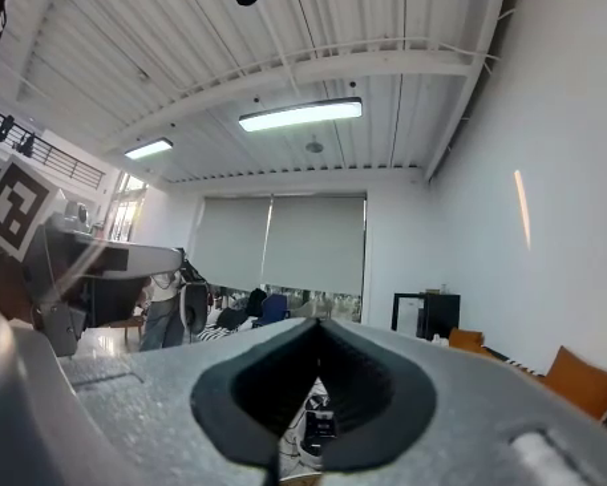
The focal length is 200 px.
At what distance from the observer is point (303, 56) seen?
1.305m

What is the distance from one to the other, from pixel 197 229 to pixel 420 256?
14.782 ft

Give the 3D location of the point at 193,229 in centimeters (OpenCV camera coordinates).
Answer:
(-247.4, -26.8, 417.0)

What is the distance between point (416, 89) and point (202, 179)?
14.741 ft

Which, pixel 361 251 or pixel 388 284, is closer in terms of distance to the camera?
pixel 388 284

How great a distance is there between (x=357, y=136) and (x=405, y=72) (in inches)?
47.90

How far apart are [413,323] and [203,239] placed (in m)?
4.169

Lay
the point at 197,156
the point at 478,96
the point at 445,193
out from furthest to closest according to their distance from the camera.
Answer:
the point at 197,156 > the point at 445,193 > the point at 478,96

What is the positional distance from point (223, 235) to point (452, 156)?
4.236 metres

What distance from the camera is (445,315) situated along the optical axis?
184.6cm

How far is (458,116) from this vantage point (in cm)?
141.1

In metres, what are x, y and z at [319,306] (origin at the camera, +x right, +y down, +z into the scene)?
(0.258, 1.057, 3.269)

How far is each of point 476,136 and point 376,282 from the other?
7.536 feet

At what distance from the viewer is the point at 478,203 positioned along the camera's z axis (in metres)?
1.469

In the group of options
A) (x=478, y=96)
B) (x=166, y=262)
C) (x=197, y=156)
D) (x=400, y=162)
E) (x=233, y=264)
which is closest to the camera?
(x=166, y=262)

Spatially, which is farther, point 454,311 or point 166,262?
point 454,311

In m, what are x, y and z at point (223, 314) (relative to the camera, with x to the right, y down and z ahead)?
(-1.347, 1.220, 3.229)

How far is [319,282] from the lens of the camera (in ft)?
10.915

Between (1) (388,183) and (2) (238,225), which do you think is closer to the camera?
(1) (388,183)

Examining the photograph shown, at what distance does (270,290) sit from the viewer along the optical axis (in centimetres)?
355.4

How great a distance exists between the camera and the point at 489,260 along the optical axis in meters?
1.301

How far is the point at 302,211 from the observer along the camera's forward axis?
3.633m

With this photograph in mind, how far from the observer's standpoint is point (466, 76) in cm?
96.8
